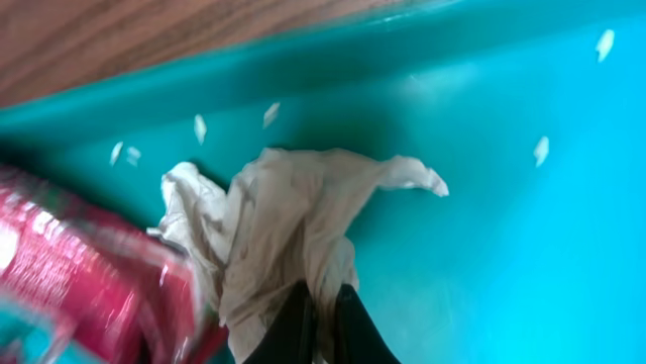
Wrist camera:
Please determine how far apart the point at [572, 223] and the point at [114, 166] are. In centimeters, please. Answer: That's roughly 16.1 centimeters.
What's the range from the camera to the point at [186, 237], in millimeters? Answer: 110 millimeters or so.
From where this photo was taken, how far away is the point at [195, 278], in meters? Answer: Roughly 0.113 meters.
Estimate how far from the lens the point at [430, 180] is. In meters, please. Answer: Estimated at 0.107 meters.
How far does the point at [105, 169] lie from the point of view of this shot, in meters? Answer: The point at [105, 169] sits about 0.121 meters away.
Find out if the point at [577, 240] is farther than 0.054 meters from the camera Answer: Yes
